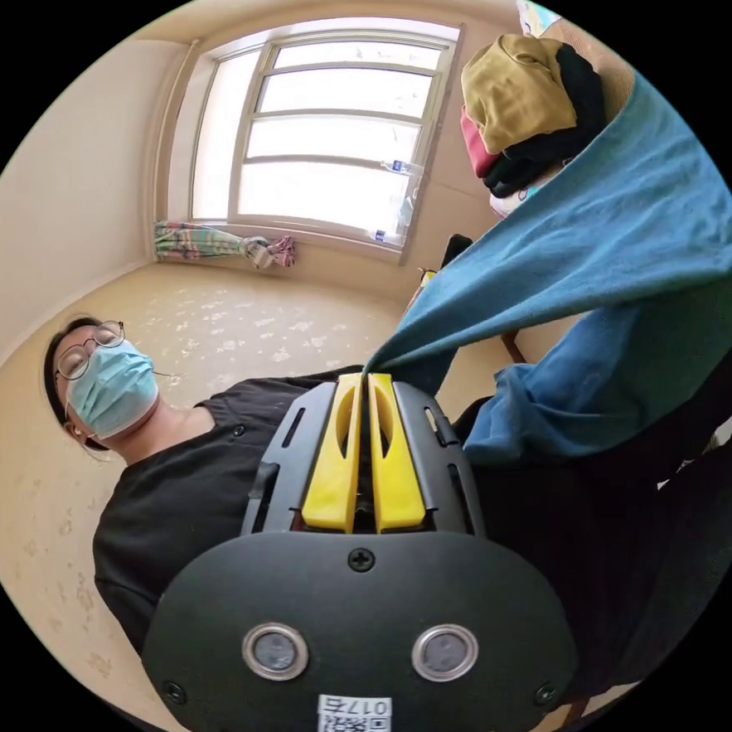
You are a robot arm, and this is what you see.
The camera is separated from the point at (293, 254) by 1332mm.
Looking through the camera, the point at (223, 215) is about 1496mm away.
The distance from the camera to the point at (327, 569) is 40mm.
